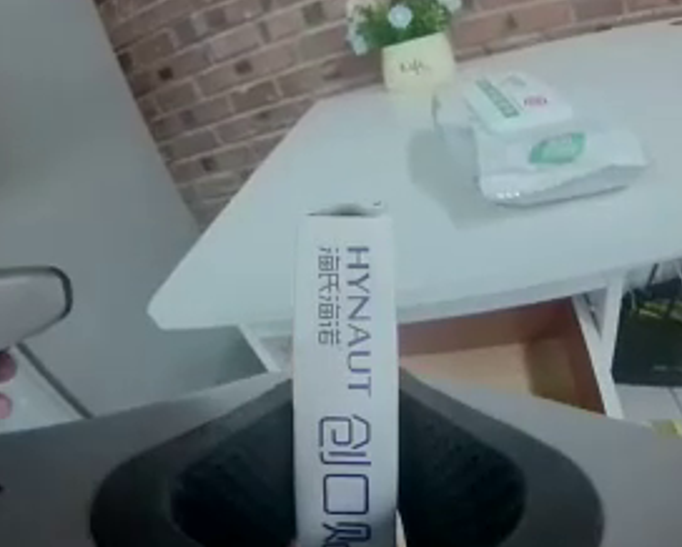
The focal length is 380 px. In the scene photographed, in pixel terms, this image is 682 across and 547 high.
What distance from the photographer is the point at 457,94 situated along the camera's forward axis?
10.76 inches

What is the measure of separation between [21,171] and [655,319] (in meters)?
1.332

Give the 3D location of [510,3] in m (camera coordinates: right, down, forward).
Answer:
(0.307, -0.474, 0.527)

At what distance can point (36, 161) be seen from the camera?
0.483 meters

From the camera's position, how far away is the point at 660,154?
0.682ft

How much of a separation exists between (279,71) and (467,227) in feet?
2.011

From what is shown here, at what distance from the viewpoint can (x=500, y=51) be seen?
587 mm

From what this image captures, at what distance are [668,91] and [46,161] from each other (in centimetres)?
82.7

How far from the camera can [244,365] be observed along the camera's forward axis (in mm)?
992

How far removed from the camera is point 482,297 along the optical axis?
7.67 inches

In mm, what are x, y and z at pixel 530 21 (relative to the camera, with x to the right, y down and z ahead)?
(350, -449, 540)

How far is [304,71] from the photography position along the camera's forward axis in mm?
671

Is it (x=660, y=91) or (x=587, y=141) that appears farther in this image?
(x=660, y=91)

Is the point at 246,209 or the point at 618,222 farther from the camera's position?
the point at 246,209

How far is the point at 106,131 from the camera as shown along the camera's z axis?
621 millimetres

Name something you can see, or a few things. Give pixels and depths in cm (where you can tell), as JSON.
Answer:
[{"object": "open drawer", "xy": [512, 352], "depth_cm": 38.4}, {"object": "box", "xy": [347, 440]}]

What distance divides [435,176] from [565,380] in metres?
0.244
